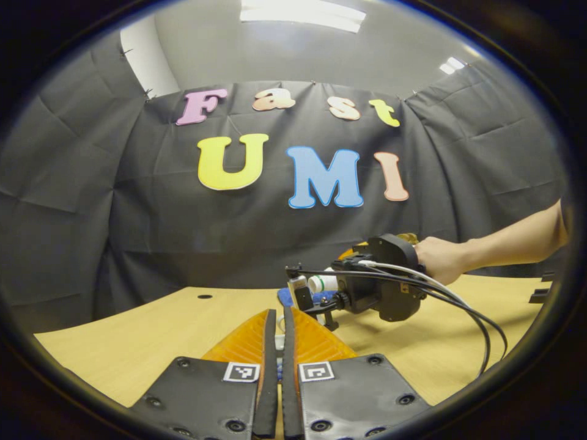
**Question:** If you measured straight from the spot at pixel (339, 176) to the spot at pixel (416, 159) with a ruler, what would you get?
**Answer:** 57.9cm

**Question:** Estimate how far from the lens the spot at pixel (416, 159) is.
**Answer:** 98.0cm

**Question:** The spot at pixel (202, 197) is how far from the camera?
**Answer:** 78.6cm

